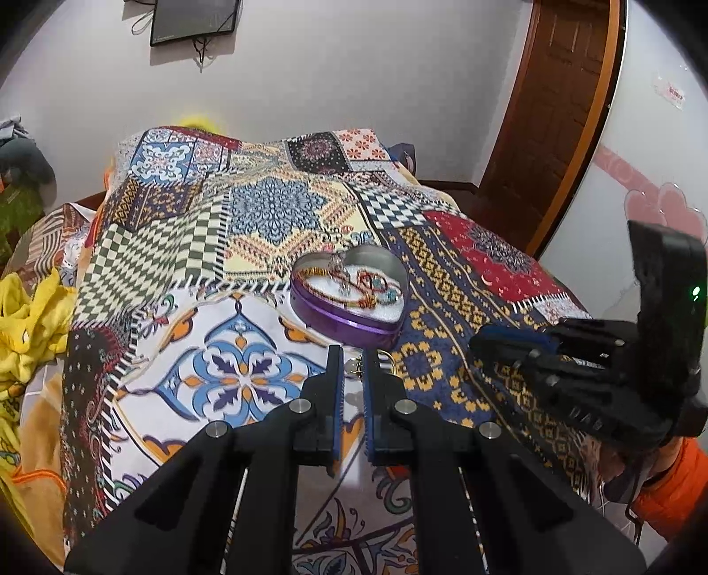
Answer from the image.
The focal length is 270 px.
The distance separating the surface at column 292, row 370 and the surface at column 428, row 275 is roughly 0.178 metres.
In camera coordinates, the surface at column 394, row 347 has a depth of 0.206 metres.
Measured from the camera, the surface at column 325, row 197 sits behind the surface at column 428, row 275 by 0.058 metres.
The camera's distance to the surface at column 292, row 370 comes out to 0.160 metres.
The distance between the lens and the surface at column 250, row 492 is 0.045 metres.
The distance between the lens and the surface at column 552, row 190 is 1.320 metres.
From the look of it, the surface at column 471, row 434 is 0.069 metres from the camera.
